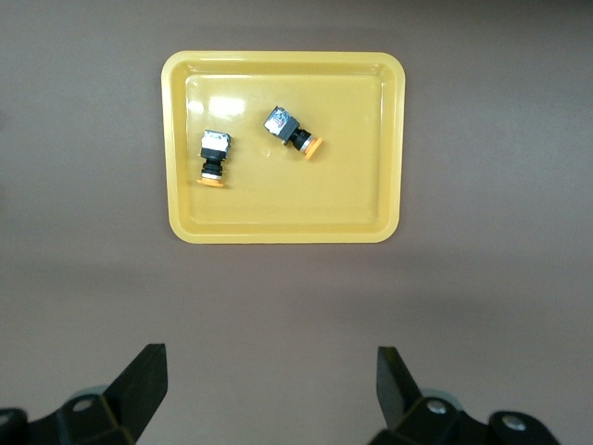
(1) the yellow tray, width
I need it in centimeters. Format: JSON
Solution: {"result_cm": 33.6}
